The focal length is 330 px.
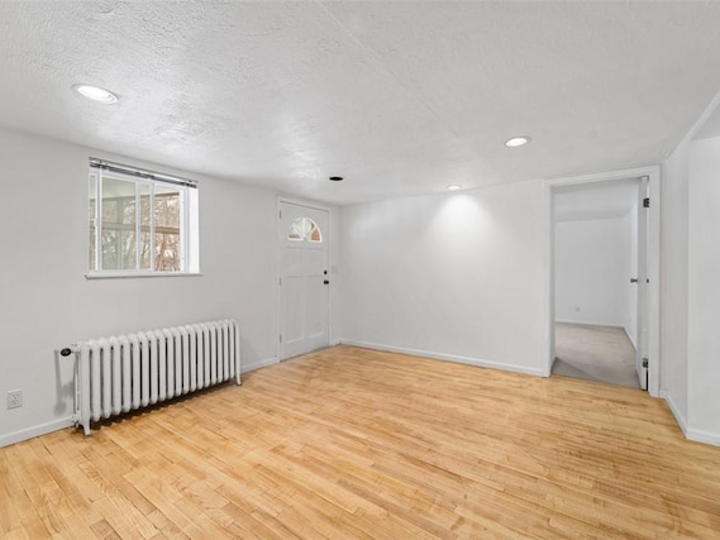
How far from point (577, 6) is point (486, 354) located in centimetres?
353

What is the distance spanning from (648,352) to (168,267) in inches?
187

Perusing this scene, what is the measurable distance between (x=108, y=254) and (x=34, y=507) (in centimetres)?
187

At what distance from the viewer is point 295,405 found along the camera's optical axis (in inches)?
116

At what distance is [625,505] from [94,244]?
401cm

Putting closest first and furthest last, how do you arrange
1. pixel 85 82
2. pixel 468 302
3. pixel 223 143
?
1. pixel 85 82
2. pixel 223 143
3. pixel 468 302

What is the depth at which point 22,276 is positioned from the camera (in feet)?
7.87

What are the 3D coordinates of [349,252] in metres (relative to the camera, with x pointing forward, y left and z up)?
(5.20, 0.15, 0.28)

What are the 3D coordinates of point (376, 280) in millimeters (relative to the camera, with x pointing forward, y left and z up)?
(4945, -254, -151)

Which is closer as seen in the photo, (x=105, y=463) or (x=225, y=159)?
(x=105, y=463)

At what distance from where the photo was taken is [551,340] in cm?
378

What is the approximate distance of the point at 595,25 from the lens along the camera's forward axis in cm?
128

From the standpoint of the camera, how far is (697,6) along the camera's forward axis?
3.88 ft

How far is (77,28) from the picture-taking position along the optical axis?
1323 millimetres

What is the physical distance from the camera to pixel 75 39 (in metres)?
1.39

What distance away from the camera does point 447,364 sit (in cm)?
412

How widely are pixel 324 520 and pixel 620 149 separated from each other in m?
3.39

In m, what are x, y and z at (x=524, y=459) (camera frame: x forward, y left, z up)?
(2.05, -1.03, -1.19)

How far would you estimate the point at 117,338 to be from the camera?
2.71 meters

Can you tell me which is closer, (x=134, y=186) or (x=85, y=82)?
(x=85, y=82)

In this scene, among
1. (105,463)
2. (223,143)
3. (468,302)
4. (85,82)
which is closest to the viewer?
(85,82)

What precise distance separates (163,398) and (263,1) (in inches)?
119

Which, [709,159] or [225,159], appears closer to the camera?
[709,159]
